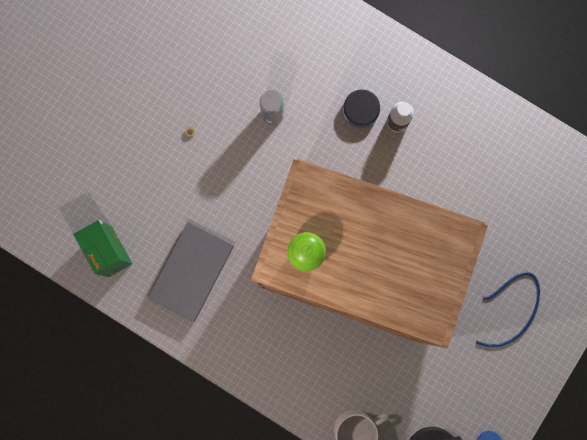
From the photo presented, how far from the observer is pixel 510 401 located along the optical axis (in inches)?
83.69

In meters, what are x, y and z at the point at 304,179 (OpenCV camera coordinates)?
(0.021, -0.076, 1.743)

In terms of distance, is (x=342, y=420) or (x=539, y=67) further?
(x=539, y=67)

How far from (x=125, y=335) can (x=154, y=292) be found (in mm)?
972

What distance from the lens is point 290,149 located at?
218.5 cm

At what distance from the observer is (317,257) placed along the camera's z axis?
1.669m

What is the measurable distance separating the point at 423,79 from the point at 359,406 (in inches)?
30.47

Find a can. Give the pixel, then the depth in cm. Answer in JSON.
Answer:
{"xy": [271, 107], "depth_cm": 205.9}

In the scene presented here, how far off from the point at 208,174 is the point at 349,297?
602mm

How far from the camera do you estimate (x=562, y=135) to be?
86.19 inches

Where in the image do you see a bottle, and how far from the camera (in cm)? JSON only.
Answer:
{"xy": [400, 116], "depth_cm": 207.4}

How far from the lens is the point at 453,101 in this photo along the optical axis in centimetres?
219.7

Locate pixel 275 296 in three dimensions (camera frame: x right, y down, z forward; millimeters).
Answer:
(-41, 176, 2150)

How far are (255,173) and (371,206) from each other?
1.660 ft

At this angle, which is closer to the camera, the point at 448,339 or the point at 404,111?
the point at 448,339

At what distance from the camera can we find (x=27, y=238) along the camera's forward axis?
216.3 centimetres

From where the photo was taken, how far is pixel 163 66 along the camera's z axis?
220.6 centimetres

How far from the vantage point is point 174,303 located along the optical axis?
212.1cm

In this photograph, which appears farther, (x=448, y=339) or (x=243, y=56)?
(x=243, y=56)
